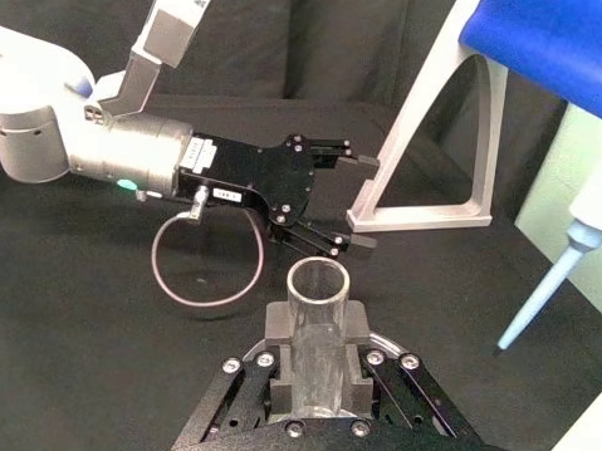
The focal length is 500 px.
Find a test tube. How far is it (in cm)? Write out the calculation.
Position in the image: (317, 279)
Endpoints: (290, 337), (344, 337)
Size in pixels = 344 - 290 = 54 px
Real size ≈ 1.5 cm
Distance = focal length × real size / size in pixels = 500 × 1.5 / 54 = 13.9 cm
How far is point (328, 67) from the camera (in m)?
0.830
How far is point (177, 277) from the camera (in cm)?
42.9
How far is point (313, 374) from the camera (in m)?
0.140
